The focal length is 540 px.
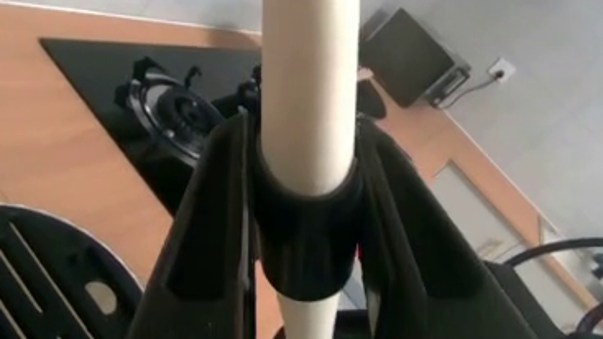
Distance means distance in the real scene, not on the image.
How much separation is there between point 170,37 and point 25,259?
759 millimetres

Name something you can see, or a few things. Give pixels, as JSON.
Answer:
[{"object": "black stove", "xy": [173, 109]}]

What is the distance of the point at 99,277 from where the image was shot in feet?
0.908

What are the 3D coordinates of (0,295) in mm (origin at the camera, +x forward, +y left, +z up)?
(232, 136, -57)

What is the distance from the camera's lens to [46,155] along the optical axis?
1.833 feet

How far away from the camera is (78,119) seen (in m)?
0.634

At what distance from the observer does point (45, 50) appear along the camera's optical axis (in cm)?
66.6

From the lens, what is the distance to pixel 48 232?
0.270m

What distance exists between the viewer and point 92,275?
0.275m

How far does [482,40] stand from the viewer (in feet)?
5.789

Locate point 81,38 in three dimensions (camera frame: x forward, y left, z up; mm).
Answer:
(750, 320, 190)

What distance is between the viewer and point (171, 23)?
3.270 ft
